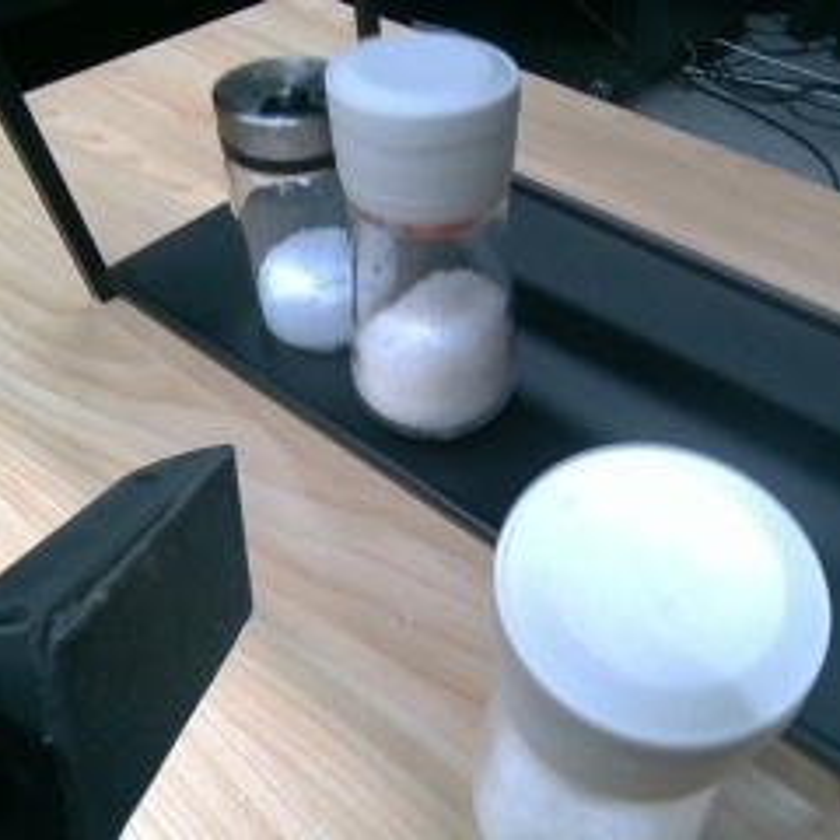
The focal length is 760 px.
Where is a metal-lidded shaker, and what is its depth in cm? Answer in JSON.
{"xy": [281, 201], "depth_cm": 26.7}
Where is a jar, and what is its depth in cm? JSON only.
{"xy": [649, 645], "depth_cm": 11.5}
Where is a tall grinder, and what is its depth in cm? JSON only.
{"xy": [421, 239], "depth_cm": 22.6}
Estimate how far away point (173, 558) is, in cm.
7.4
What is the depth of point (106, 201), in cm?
40.0
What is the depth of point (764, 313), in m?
0.35
